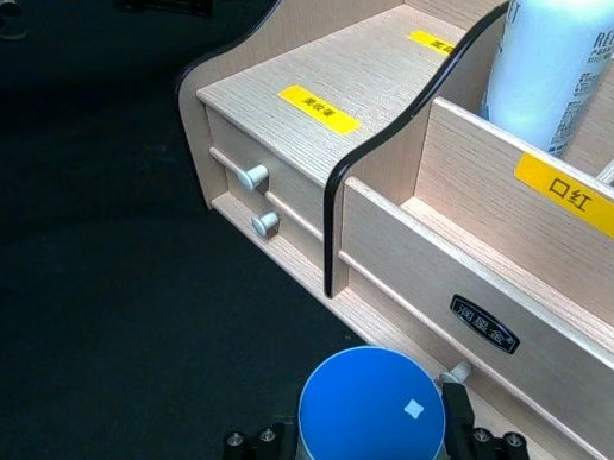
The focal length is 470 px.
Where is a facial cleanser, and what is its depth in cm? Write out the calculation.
Pixel: (561, 51)
Edge pixels: (506, 17), (606, 67)
Size in pixels = sqrt((606 - 506)**2 + (67 - 17)**2) = 112 px
Real size ~ 4.3 cm
Depth = focal length * real size / size in pixels = 470 * 4.3 / 112 = 18.0 cm
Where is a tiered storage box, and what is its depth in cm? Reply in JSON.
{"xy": [364, 75], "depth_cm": 26.5}
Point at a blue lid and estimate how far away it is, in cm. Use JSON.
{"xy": [371, 413], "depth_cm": 16.9}
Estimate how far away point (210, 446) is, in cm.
21.2
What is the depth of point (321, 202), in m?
0.219
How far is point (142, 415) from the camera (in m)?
0.220
